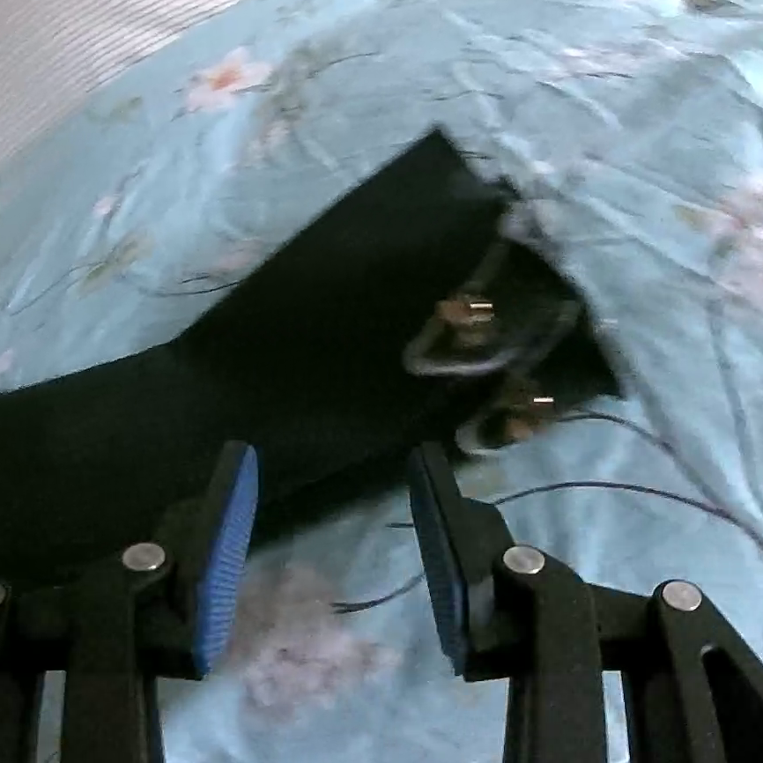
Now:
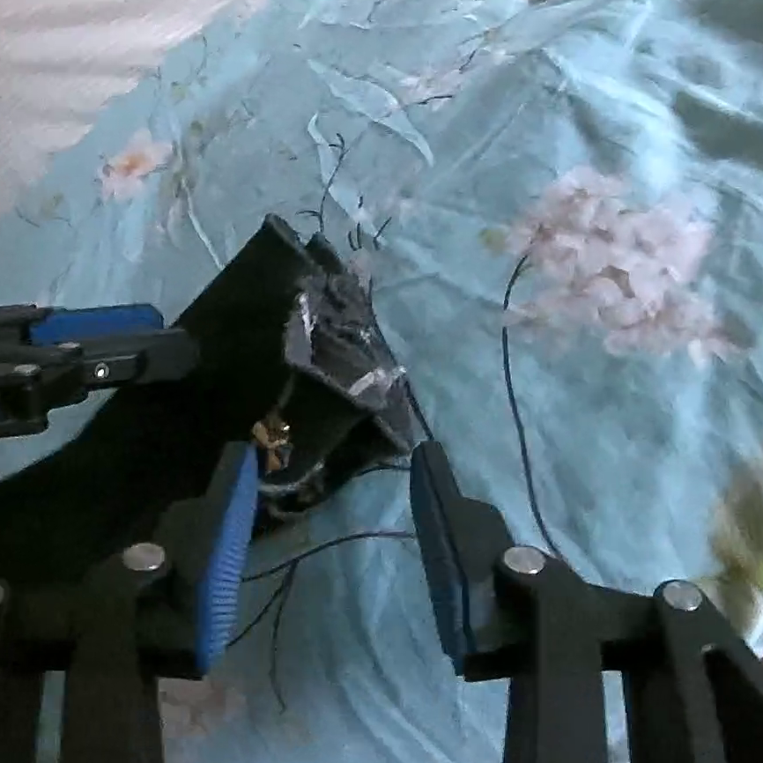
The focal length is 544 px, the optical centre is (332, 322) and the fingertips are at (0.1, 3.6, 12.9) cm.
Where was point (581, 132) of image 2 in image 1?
out of view
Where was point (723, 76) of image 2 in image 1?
out of view
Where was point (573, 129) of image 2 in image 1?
[759, 136]
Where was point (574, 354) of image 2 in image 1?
out of view
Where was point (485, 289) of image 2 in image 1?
[689, 261]
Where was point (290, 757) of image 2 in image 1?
[447, 719]
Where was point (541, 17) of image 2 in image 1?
[706, 26]
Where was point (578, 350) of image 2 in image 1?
out of view
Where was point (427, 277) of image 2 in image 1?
[628, 238]
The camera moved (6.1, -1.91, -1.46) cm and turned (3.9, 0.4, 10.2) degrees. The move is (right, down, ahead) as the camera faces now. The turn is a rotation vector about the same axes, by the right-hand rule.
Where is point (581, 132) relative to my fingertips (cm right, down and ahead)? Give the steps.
Same point in image 1: out of view, so can't triangulate
Depth by eye ~ 16.6 cm
Right of the camera ~ 8.6 cm
Down from the camera ~ -6.6 cm
Offset = (right, down, depth) - fingertips = (8.6, -6.6, 16.6) - (0.1, 3.6, 12.9) = (8.5, -10.2, 3.7) cm
Is that point where the fingertips would close? no
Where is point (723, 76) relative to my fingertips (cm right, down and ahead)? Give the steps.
Same point in image 1: out of view, so can't triangulate
Depth by eye ~ 13.9 cm
Right of the camera ~ 13.7 cm
Down from the camera ~ -8.6 cm
Offset = (right, down, depth) - fingertips = (13.7, -8.6, 13.9) - (0.1, 3.6, 12.9) = (13.6, -12.2, 1.0) cm
Is that point where the fingertips would close? no
